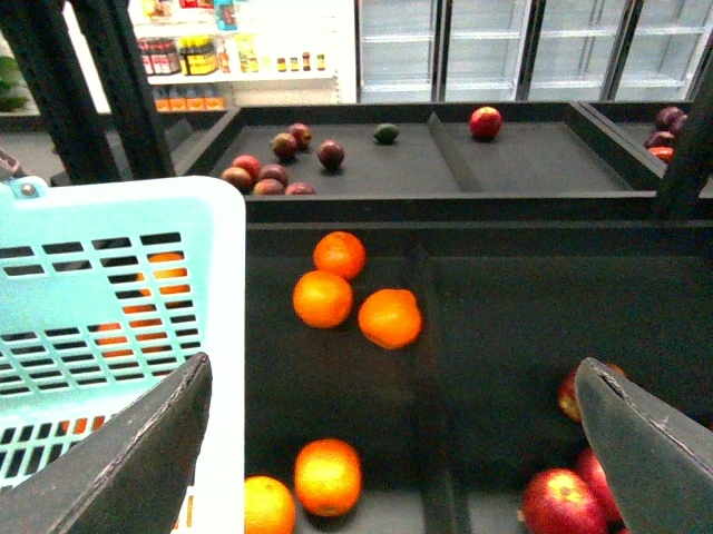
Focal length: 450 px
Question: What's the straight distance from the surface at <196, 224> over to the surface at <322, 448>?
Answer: 304 millimeters.

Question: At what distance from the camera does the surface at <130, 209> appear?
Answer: 277 millimeters.

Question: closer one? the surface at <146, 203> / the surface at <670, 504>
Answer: The surface at <670, 504>.

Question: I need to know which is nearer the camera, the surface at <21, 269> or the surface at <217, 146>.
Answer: The surface at <21, 269>.

